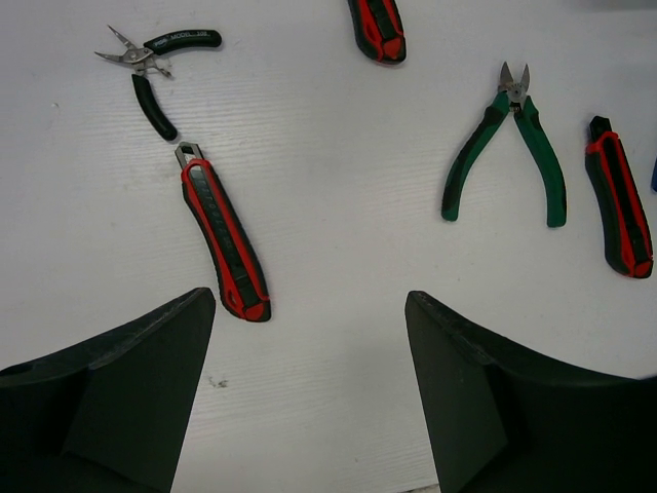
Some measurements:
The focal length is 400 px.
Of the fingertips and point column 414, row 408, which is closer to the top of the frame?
The fingertips.

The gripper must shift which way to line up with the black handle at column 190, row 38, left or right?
Left.

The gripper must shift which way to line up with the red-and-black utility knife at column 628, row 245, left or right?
Right.

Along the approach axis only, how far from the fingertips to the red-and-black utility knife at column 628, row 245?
Approximately 15.9 centimeters.

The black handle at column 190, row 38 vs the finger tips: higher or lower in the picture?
Higher.

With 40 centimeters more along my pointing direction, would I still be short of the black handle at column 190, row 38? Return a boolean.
False

